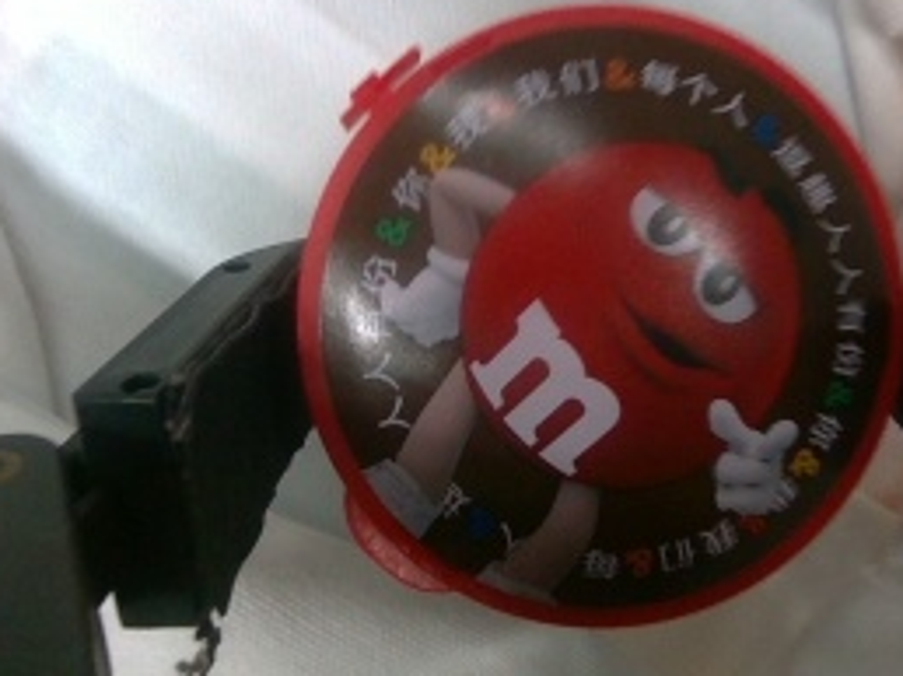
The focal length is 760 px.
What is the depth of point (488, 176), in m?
0.080
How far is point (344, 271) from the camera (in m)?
0.079
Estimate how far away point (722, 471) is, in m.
0.083
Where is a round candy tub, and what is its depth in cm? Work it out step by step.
Location: (600, 316)
Edges: (600, 8), (600, 625)
Apparent size = 625 − 8 = 617 px
True size ≈ 6.6 cm
Distance = focal length × true size ÷ apparent size = 760 × 6.6 ÷ 617 = 8.1 cm
